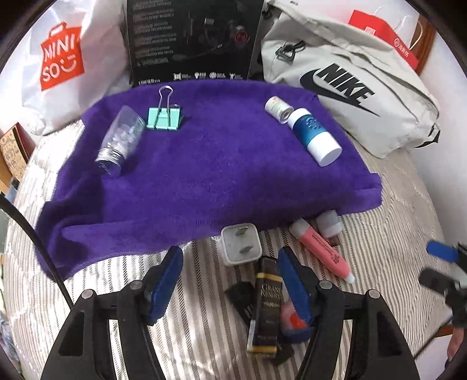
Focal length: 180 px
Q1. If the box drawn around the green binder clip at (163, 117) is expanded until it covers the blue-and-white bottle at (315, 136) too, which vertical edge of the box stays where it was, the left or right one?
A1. left

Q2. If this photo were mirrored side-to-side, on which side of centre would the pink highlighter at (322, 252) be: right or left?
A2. left

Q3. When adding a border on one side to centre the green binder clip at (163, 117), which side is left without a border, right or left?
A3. right

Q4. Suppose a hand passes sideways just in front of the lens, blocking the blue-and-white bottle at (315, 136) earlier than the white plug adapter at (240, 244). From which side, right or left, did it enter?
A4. right

